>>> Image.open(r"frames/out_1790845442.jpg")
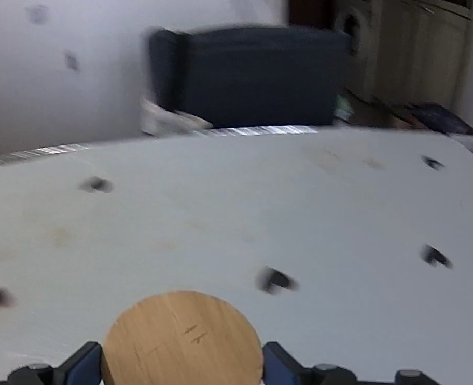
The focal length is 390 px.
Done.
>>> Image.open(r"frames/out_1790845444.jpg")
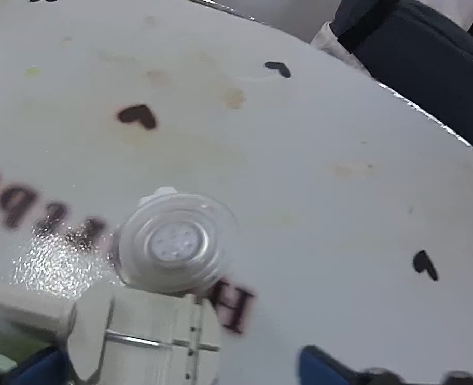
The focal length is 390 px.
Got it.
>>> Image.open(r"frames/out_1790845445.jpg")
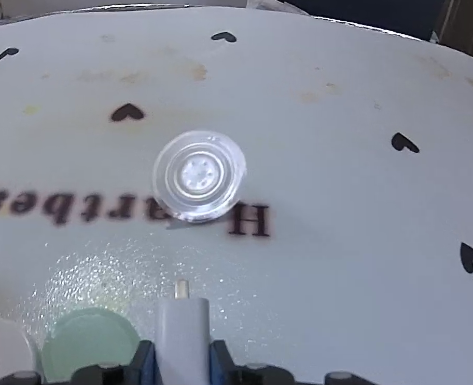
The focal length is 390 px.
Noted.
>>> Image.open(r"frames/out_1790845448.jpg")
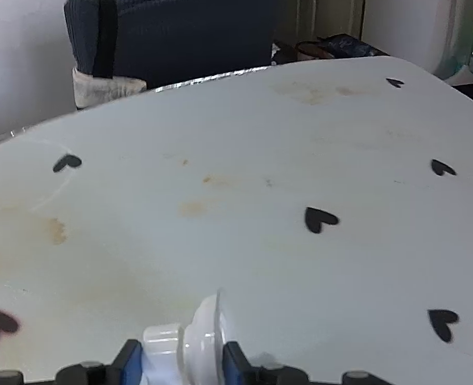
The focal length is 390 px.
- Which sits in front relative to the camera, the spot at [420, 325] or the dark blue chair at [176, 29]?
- The spot at [420, 325] is in front.
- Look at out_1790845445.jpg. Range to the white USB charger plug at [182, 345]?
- Close to 12.3 centimetres.
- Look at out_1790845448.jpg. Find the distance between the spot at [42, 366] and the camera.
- Its depth is about 18.3 centimetres.
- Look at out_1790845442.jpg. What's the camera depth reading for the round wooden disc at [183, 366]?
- Around 11.9 centimetres.
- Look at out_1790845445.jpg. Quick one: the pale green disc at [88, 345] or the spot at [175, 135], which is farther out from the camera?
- The spot at [175, 135].
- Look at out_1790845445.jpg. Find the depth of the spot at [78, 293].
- That's 19.6 centimetres.
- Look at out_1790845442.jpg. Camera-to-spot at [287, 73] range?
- Around 68.6 centimetres.
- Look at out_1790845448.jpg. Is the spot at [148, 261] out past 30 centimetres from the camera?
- no
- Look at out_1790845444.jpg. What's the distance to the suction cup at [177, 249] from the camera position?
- It's roughly 17.5 centimetres from the lens.
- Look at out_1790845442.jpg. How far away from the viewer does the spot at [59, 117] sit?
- 108.6 centimetres from the camera.
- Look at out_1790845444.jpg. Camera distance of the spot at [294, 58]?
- It's about 40.1 centimetres away.
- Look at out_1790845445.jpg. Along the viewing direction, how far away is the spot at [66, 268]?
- 20.6 centimetres from the camera.
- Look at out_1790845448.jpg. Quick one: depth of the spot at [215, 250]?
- The camera is 25.7 centimetres from the spot at [215, 250].
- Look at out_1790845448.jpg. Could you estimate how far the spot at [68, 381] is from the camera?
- I'd estimate 7.6 centimetres.
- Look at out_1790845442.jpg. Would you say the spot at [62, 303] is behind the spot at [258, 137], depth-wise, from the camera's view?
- no
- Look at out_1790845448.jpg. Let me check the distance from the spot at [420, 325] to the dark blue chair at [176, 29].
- I get 57.2 centimetres.
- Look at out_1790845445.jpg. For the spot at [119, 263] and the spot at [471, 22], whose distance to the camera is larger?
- The spot at [471, 22] is farther.
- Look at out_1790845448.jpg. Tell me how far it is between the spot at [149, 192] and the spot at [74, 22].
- Looks like 41.5 centimetres.
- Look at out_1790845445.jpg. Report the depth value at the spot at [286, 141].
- Roughly 29.8 centimetres.
